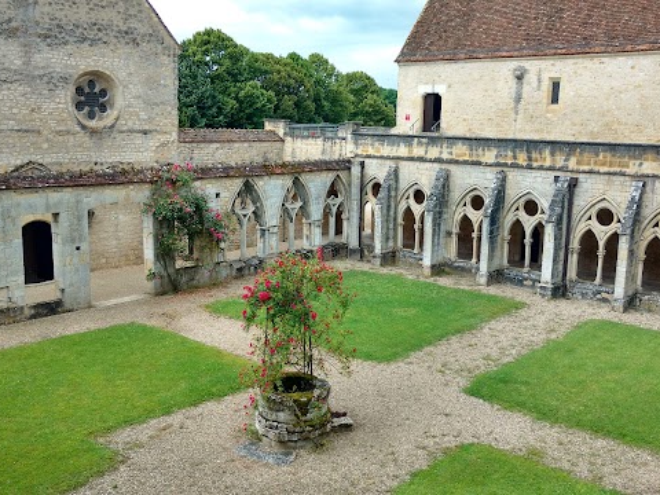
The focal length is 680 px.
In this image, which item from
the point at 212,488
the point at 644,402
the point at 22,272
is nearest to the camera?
the point at 212,488

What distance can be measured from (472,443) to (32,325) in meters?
10.3

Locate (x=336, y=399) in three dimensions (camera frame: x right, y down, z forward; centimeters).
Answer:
(10, 254, 1132)

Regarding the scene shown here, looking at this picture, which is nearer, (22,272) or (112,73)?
(22,272)

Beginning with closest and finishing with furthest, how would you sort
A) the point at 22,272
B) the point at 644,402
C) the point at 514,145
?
the point at 644,402 < the point at 22,272 < the point at 514,145

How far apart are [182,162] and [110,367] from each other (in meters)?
13.2

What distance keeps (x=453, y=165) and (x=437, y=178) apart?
618mm

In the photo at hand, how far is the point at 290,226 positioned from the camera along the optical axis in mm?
21279

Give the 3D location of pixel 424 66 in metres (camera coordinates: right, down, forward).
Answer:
(3.91, -7.49, 28.06)

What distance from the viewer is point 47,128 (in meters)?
19.8

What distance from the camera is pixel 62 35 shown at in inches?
773

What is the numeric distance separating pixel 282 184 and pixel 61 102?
690cm

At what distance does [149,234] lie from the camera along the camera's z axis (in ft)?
57.3

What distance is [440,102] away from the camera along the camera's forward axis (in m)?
28.7

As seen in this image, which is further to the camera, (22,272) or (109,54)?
(109,54)

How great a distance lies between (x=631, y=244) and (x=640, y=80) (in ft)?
26.6

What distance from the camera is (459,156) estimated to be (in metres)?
20.9

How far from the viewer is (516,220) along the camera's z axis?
70.0 feet

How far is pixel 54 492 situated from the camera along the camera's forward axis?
823cm

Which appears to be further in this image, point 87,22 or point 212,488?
point 87,22

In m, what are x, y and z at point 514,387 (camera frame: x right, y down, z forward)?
(3.27, 2.46, 11.94)

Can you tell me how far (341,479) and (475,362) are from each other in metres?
5.25

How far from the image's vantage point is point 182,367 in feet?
41.3
